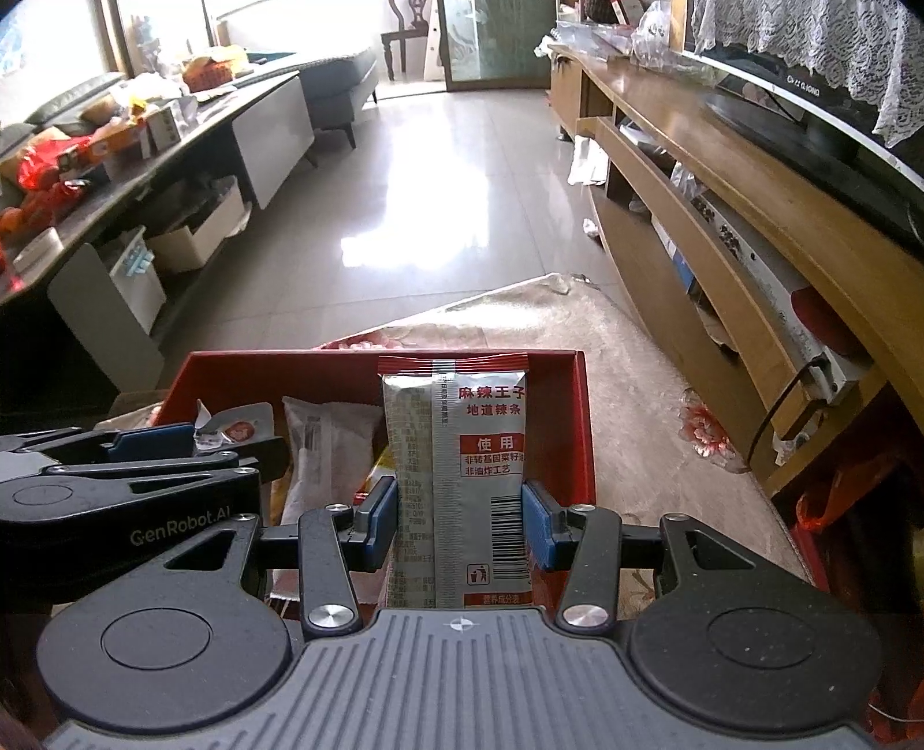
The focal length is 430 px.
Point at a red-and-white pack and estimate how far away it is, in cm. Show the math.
Location: (454, 415)
Edge pixels: (398, 482), (522, 480)
Apparent size = sqrt((522 - 398)^2 + (482 - 480)^2) = 124 px
Physical size ≈ 4.0 cm
Depth = focal length * physical size / apparent size = 430 * 4.0 / 124 = 13.9 cm
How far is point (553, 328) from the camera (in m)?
0.351
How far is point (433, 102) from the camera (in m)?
1.885
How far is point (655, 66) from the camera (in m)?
0.697
